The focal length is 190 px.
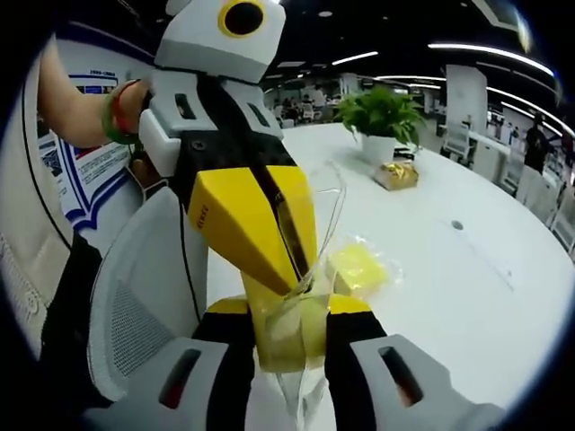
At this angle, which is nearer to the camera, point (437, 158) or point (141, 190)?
point (437, 158)

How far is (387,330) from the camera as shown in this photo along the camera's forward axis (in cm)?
20.7

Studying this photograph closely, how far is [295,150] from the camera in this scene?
100.0 cm

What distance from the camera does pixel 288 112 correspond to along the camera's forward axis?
5059 mm

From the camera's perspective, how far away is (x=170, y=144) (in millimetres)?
57

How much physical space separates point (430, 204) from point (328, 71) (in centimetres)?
592.8

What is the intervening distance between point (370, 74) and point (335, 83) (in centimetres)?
114.6

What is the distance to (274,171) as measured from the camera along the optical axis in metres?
0.075

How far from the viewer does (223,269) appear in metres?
0.349

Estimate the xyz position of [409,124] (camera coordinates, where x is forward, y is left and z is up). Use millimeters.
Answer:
(559, -457, 336)

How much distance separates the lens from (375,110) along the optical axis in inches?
22.29

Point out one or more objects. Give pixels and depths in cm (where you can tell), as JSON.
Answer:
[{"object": "yellowish soft block", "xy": [289, 337], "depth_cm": 7.1}, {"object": "grey mesh chair", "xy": [136, 305]}, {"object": "potted plant", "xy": [384, 112], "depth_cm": 55.7}, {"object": "clear plastic bag", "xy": [327, 216]}]

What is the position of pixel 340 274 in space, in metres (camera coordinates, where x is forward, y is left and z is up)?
(0.264, -0.075, -0.092)

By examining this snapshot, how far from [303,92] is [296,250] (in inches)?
240.13

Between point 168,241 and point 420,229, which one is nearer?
point 168,241

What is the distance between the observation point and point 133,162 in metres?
1.351

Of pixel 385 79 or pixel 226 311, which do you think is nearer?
pixel 226 311

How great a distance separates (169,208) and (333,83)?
6013 mm
